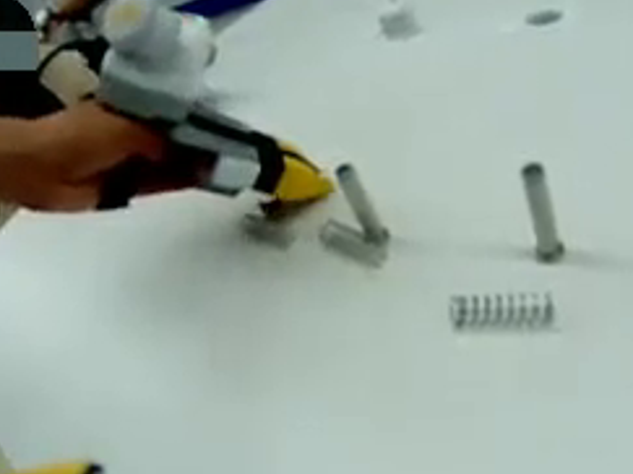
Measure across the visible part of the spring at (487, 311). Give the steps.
Physical size ≈ 5.2 cm
Opposite edges: (451, 311), (553, 311)
Size in the image = 553 - 451 = 102 px
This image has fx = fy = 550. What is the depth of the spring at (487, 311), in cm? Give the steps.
Distance = focal length * physical size / size in the image = 550 * 5.2 / 102 = 28.0 cm
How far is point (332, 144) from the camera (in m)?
0.48
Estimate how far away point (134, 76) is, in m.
0.30
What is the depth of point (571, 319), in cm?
25.2
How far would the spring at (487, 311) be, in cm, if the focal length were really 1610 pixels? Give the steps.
Distance = focal length * physical size / size in the image = 1610 * 5.2 / 102 = 82.1 cm
